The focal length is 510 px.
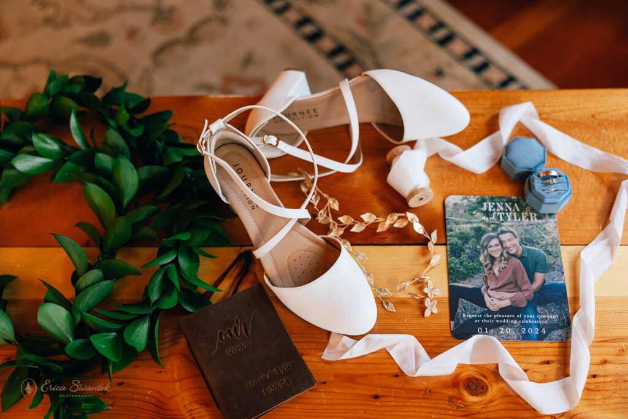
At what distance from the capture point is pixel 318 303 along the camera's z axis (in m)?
0.74

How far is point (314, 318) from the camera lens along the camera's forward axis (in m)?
0.75

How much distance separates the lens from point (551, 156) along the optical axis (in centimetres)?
86

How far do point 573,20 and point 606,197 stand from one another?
0.88 meters

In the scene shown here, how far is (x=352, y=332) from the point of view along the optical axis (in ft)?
2.46

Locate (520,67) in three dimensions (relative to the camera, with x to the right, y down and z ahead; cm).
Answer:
(58, -40, 143)

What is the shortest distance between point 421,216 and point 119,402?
0.54m

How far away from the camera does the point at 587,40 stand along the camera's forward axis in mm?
1450

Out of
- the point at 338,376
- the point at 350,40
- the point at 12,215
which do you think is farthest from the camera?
the point at 350,40

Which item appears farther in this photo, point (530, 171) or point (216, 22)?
point (216, 22)

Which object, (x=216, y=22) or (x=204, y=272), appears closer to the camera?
(x=204, y=272)

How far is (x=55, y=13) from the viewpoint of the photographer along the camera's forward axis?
1.60 metres

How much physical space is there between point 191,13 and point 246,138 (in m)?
0.97

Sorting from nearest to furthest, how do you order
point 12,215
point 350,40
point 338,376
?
point 338,376
point 12,215
point 350,40

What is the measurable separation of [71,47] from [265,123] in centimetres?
100

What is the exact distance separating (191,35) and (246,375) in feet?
3.74

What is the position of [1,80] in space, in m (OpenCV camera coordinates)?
(-0.93, -0.39, 1.51)

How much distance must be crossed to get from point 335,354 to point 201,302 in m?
0.22

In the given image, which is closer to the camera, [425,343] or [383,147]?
[425,343]

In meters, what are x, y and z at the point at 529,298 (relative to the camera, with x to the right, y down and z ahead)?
(0.33, 0.13, 0.76)

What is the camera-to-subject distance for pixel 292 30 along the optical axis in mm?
1526

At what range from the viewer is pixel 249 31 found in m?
1.53

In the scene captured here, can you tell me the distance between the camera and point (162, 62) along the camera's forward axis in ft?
4.92
